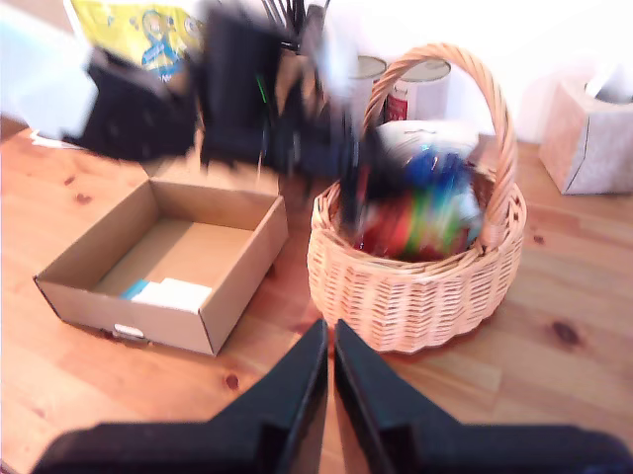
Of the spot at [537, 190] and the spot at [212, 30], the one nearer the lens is the spot at [212, 30].
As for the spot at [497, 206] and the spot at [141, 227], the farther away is the spot at [141, 227].
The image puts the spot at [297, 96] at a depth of 31.9 centimetres.
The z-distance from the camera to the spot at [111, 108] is 28.2 centimetres.
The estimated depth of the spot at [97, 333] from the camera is 48.2 centimetres.
